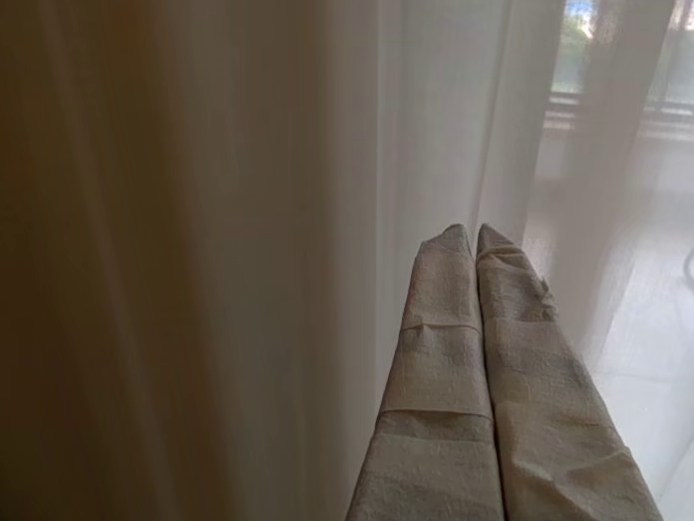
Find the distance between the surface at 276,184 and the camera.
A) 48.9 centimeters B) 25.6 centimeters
A)

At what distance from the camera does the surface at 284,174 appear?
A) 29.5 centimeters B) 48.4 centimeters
B)

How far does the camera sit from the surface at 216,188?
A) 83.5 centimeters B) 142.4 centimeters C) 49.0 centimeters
C)

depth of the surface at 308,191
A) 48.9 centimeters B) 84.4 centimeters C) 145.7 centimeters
A)

